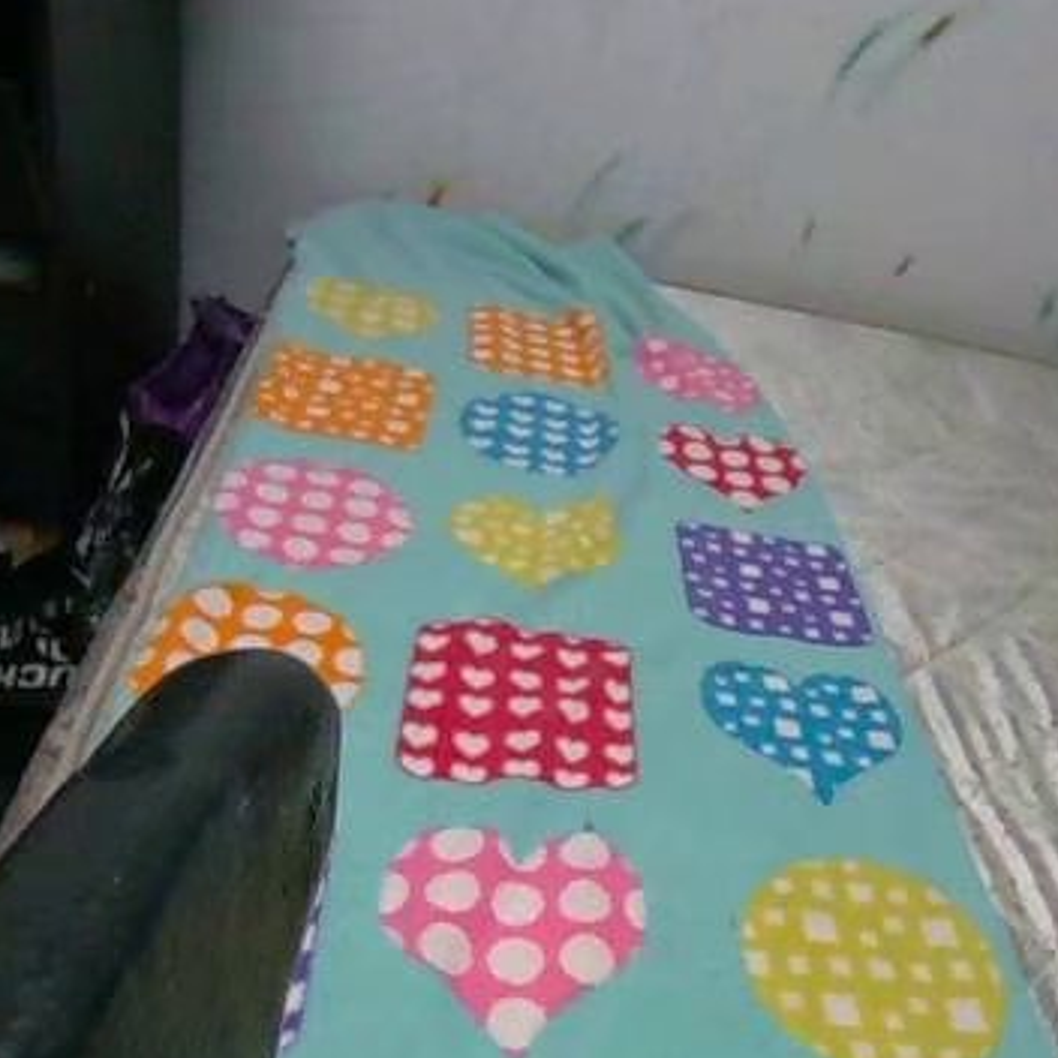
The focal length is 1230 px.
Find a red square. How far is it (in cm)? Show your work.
Position in the image: (506, 704)
Opposite edges: (406, 696), (631, 711)
Span in the image = sqrt((631 - 406)^2 + (711 - 696)^2) = 225 px
True span ≈ 12.6 cm
Distance = focal length * true span / span in the image = 1230 * 12.6 / 225 = 68.9 cm
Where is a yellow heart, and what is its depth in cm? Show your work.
Position in the image: (533, 542)
Opposite edges: (461, 541), (617, 541)
Span in the image = 617 - 461 = 156 px
True span ≈ 10.9 cm
Distance = focal length * true span / span in the image = 1230 * 10.9 / 156 = 85.9 cm
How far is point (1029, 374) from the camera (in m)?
1.374
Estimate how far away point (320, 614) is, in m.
0.705
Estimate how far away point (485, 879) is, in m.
0.576
